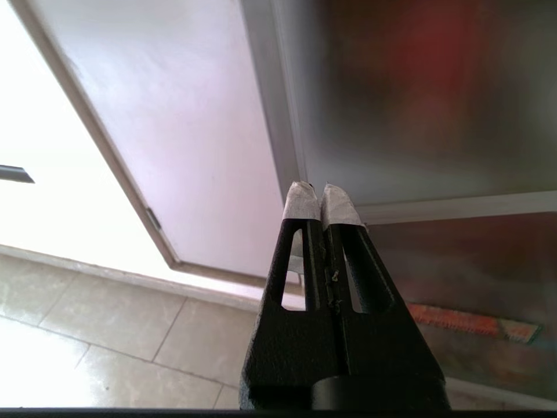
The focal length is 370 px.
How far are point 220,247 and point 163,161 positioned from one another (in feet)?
1.258

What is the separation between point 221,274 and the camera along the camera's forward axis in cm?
143.8

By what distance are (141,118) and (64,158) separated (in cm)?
36.8

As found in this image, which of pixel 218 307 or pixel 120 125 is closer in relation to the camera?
pixel 120 125

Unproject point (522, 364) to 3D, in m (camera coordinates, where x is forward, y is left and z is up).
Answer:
(0.870, -0.574, -0.367)

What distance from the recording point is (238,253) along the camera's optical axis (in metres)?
1.322

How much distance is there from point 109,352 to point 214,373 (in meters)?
0.451

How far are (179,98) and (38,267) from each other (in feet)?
4.816

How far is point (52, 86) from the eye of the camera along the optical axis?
96.4 cm

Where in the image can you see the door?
[465, 104]

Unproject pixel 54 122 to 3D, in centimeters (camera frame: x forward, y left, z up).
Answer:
(106.5, 62.5, 24.1)

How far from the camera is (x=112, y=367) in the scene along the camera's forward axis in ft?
4.751

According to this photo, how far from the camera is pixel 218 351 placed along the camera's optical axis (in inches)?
56.13

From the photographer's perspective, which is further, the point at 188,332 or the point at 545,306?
the point at 188,332

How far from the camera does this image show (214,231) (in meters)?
1.269

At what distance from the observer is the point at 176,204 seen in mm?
1223

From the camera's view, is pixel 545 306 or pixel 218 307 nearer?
pixel 545 306

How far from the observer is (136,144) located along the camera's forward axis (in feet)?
3.507
